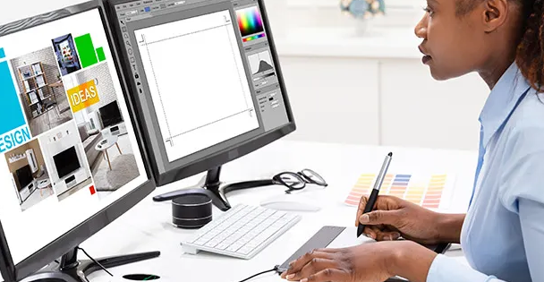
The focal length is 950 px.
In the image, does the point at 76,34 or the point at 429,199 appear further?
the point at 429,199

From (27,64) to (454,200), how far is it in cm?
97

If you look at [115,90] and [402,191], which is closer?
[115,90]

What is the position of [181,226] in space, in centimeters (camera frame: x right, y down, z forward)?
(-17, 17, 183)

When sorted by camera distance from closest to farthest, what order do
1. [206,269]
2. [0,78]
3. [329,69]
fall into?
[0,78], [206,269], [329,69]

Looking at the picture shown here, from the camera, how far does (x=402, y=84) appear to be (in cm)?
332

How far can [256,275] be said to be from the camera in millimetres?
1565

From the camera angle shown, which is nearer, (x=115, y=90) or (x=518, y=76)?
(x=518, y=76)

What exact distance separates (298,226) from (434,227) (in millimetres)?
270

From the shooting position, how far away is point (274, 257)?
166cm

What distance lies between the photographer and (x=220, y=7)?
1977 millimetres

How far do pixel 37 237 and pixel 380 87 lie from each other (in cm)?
212

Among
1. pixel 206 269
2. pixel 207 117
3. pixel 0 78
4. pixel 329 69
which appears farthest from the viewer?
pixel 329 69

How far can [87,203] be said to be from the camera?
153cm

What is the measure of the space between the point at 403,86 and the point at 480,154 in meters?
1.75

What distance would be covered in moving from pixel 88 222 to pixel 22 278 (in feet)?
0.64

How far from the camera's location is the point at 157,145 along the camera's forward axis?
1.80 metres

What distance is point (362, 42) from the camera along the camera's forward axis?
3.40 metres

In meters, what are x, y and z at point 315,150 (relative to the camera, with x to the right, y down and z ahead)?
(0.11, 0.02, 2.42)

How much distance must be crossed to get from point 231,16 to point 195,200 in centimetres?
40

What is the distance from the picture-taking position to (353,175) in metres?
2.20

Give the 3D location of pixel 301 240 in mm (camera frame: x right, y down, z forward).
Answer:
(55, 182, 1752)

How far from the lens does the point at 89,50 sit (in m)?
1.60
